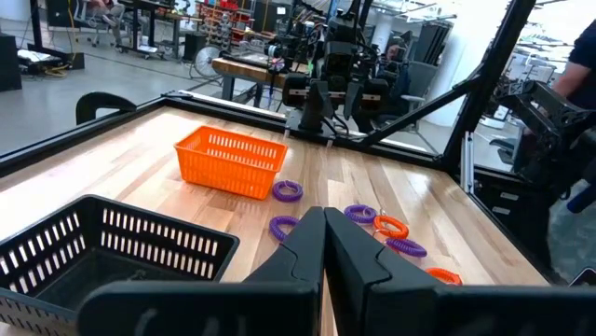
<question>What is the depth value of the orange-red keychain seen at column 398, row 234?
[A] 0.714 m [B] 0.415 m [C] 0.241 m [D] 1.228 m</question>
<answer>B</answer>
<question>How wide is the orange basket seen at column 230, row 161, so I know how far to open the claw?
[A] 0.085 m [B] 0.143 m</question>
<answer>B</answer>
<question>Tell which is farther away: the black basket seen at column 104, row 242 or the orange basket seen at column 230, row 161.
[A] the orange basket [B] the black basket</question>
<answer>A</answer>
